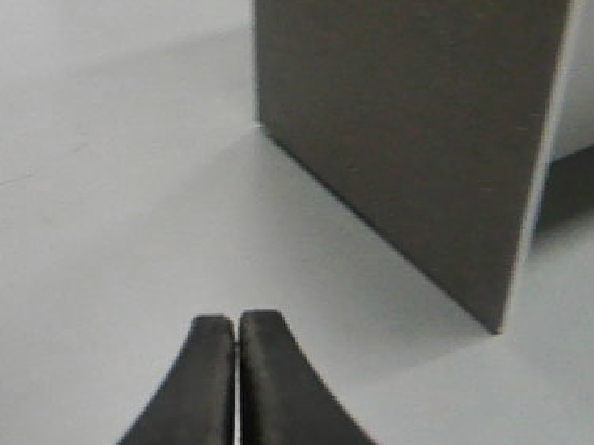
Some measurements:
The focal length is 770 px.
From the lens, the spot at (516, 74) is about 108 cm away.
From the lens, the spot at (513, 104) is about 111 cm away.
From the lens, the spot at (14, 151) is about 184 cm away.
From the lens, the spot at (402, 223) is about 148 cm away.
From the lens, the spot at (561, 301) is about 140 cm away.
